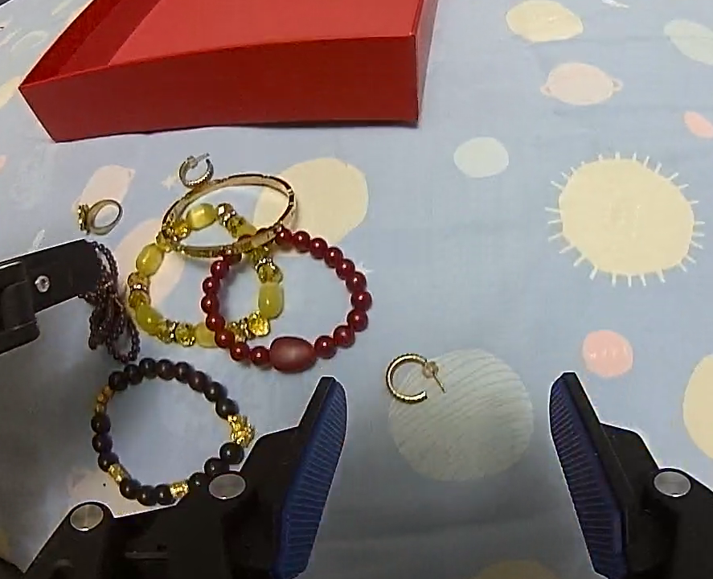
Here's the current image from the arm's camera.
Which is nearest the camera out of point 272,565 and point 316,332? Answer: point 272,565
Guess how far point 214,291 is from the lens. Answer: ~18.9 cm
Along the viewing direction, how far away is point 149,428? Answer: ~17.9 cm
